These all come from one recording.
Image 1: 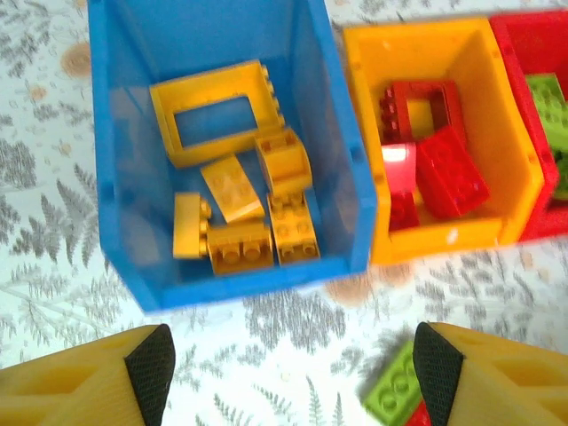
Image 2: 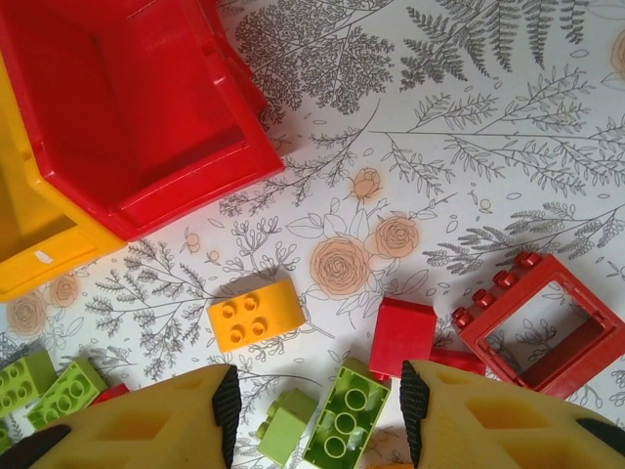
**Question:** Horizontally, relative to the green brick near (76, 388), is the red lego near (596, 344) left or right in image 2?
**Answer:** right

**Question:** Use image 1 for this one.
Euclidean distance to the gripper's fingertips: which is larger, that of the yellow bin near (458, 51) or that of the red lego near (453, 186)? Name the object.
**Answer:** the yellow bin

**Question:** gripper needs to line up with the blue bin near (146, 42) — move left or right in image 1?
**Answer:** left

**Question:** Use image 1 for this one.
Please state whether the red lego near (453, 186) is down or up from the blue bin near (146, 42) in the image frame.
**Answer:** down

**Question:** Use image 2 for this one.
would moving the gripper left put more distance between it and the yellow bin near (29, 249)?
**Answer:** no

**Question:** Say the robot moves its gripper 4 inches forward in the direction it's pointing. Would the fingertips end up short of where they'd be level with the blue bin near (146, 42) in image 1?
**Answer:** yes

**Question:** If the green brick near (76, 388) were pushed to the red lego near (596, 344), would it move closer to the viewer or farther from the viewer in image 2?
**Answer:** closer

